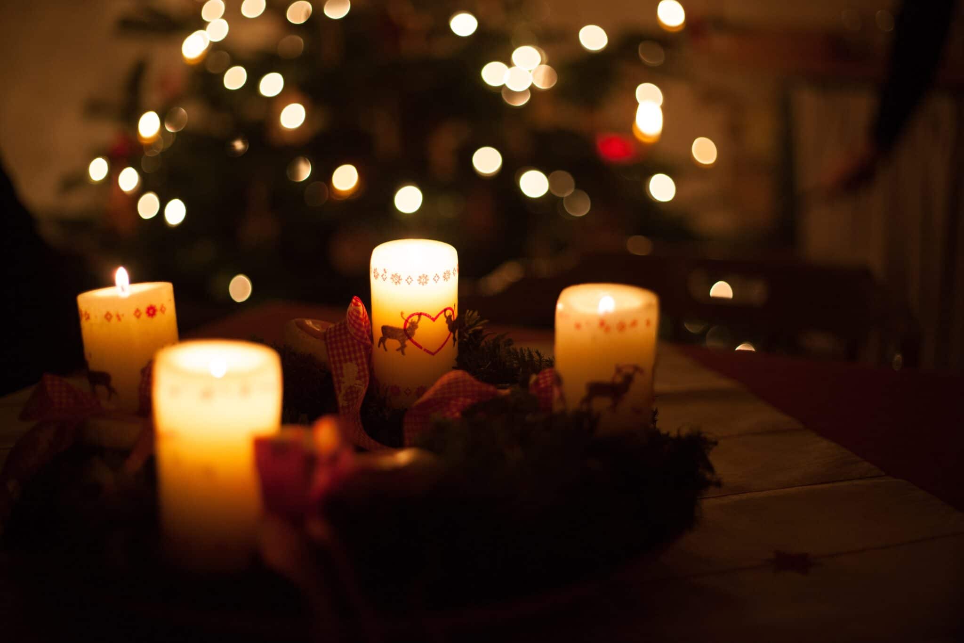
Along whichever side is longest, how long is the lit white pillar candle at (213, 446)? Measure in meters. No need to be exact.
approximately 0.11 meters
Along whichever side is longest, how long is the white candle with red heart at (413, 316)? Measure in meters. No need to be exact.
approximately 0.11 meters
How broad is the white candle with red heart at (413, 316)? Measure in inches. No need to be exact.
approximately 2 inches
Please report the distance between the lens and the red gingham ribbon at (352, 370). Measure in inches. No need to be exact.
approximately 28 inches
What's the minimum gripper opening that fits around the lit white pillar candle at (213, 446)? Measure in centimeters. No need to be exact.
approximately 6 centimeters
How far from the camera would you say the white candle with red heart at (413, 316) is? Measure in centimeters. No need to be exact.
approximately 71 centimeters
